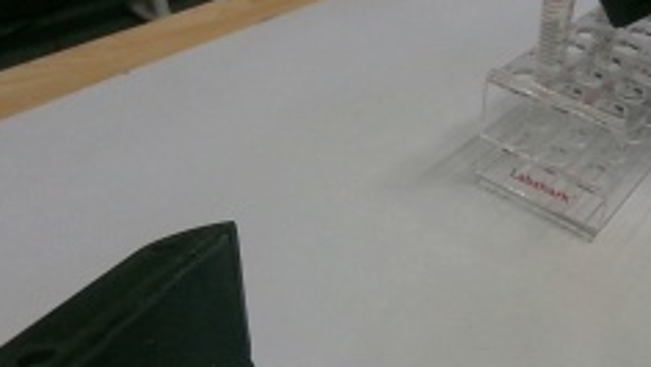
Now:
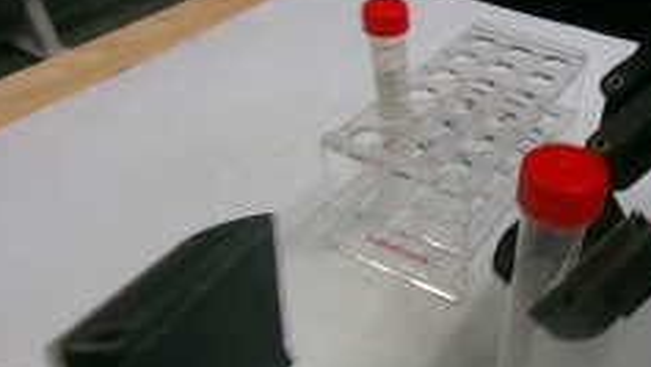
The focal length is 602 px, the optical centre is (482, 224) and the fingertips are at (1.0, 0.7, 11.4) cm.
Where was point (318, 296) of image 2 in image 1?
[456, 225]
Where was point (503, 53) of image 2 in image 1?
[644, 23]
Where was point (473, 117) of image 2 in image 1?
[621, 71]
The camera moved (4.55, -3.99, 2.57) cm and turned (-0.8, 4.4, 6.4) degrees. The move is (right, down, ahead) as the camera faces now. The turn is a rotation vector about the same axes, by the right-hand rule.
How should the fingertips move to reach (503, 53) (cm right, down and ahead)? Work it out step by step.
Same point in image 1: (644, 23)
Lens distortion: small
With the camera's turn undone = (644, 23) rotated by (0.8, -4.4, -6.4) degrees = (573, 3)
Parallax in x = 573 - 503 = 70 px
Pixels from centre = 573 - 482 = 91 px
Depth = (focal length × move right - pixels from centre × move ahead) / parallax = (602 × 4.55 - 91 × 2.57) / 70 = (2739.1 - 233.87) / 70 = 2505.23 / 70 = 35.8 cm
Right of the camera = (x - centre x) × depth / focal length = (503 - 482) × 35.8 / 602 = 1.2 cm
Down from the camera = (y - centre y) × depth / focal length = (53 - 224) × 35.8 / 602 = -10.2 cm
Offset = (right, down, depth) - fingertips = (1.2, -10.2, 35.8) - (1.0, 0.7, 11.4) = (0.2, -10.9, 24.4) cm
If I closed now, would that point be between the fingertips? no
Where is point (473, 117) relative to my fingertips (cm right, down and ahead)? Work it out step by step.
Same point in image 1: (621, 71)
Lens distortion: small
With the camera's turn undone = (621, 71) rotated by (0.8, -4.4, -6.4) degrees = (555, 52)
Parallax in x = 555 - 473 = 82 px
Pixels from centre = 555 - 482 = 73 px
Depth = (focal length × move right - pixels from centre × move ahead) / parallax = (602 × 4.55 - 73 × 2.57) / 82 = (2739.1 - 187.61) / 82 = 2551.49 / 82 = 31.1 cm
Right of the camera = (x - centre x) × depth / focal length = (473 - 482) × 31.1 / 602 = -0.5 cm
Down from the camera = (y - centre y) × depth / focal length = (117 - 224) × 31.1 / 602 = -5.5 cm
Offset = (right, down, depth) - fingertips = (-0.5, -5.5, 31.1) - (1.0, 0.7, 11.4) = (-1.5, -6.2, 19.7) cm
If I closed now, would that point be between the fingertips? no
